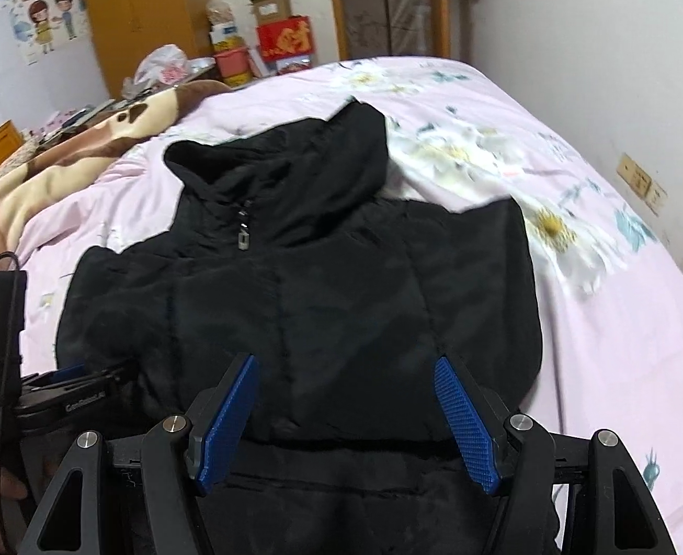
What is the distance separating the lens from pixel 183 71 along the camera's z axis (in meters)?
1.445

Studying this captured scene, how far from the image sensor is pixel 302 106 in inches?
26.74

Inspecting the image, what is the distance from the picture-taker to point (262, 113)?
2.266 ft

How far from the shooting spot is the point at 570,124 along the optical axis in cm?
105.1

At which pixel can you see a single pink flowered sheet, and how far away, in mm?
[608,301], 210 mm

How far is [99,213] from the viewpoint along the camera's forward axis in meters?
0.513

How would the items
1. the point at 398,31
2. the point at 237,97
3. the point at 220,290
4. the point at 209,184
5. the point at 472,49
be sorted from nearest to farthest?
the point at 220,290 → the point at 209,184 → the point at 237,97 → the point at 472,49 → the point at 398,31

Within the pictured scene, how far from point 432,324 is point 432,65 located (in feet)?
2.920

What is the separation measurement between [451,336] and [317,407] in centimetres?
9.9

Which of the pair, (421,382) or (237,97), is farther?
(237,97)

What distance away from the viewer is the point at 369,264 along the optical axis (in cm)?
25.2

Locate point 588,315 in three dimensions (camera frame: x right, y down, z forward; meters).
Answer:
(0.211, 0.033, 0.214)

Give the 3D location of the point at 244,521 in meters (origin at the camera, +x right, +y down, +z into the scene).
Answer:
(-0.065, 0.161, 0.160)

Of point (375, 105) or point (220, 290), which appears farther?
point (375, 105)

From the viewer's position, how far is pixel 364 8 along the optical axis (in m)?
2.018

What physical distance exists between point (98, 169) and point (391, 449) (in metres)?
0.950

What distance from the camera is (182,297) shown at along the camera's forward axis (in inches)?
10.53

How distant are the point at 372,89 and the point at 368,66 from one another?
0.242 meters
